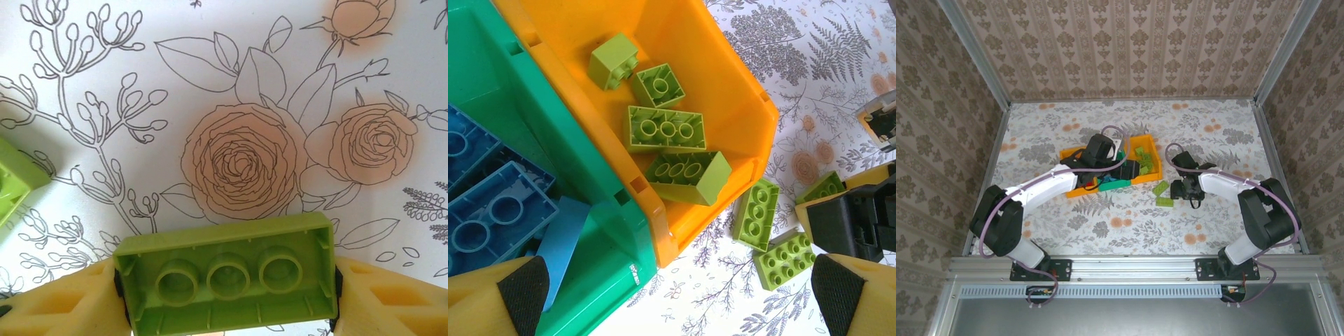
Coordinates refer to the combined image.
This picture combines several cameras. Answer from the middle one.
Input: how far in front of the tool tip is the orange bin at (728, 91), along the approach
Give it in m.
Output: About 0.137 m along the axis.
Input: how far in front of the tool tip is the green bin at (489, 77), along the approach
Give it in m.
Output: About 0.119 m along the axis.
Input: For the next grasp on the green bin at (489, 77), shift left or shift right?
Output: Left, as far as I can tell.
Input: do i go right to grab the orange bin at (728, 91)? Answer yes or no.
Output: yes
